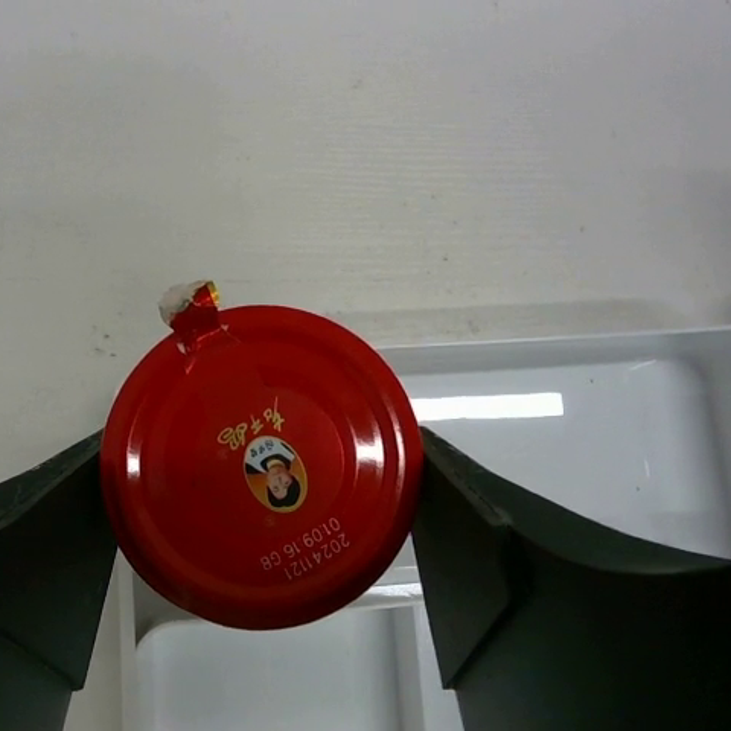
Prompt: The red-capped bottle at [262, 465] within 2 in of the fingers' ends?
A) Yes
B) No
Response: A

